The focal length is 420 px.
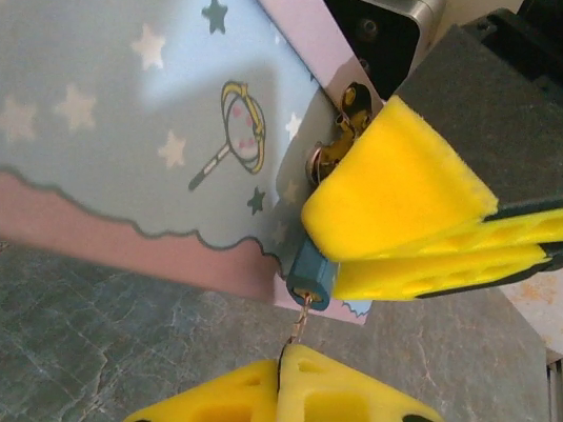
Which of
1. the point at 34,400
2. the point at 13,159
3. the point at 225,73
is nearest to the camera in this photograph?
the point at 13,159

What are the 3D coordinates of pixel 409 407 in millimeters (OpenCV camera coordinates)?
(21, 31, 66)

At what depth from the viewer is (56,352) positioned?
0.168 metres

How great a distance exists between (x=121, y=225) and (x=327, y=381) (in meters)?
0.046

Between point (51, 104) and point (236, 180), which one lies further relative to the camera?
point (236, 180)

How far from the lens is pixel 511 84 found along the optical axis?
9.9cm

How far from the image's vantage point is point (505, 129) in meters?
0.093

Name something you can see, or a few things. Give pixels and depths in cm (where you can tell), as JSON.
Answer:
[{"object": "stone-look counter", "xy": [38, 321], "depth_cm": 17.2}, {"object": "thin key", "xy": [303, 314]}, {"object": "printed tin", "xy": [101, 122], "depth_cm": 6.0}]

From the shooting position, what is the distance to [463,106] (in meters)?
0.096

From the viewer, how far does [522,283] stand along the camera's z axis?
0.629 metres

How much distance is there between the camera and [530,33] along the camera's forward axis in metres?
0.115

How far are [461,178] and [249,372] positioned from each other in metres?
0.059

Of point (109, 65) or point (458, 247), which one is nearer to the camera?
point (109, 65)

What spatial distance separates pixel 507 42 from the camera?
118 mm

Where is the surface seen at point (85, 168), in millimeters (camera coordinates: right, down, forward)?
(-28, -6, 59)

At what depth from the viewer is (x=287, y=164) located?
0.102 m

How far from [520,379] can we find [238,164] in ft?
1.629

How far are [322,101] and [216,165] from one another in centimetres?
4.1
